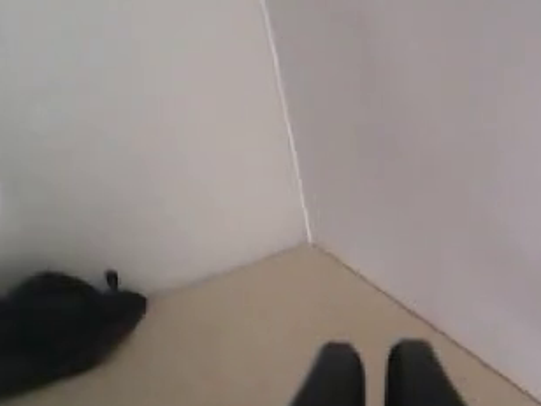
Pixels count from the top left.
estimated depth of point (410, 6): 23 in.
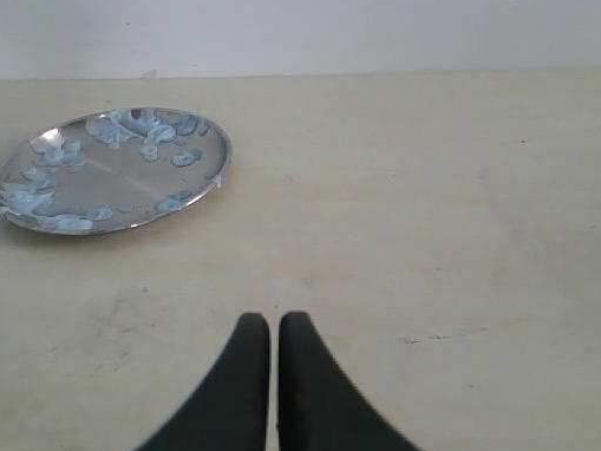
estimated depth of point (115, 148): 21 in.
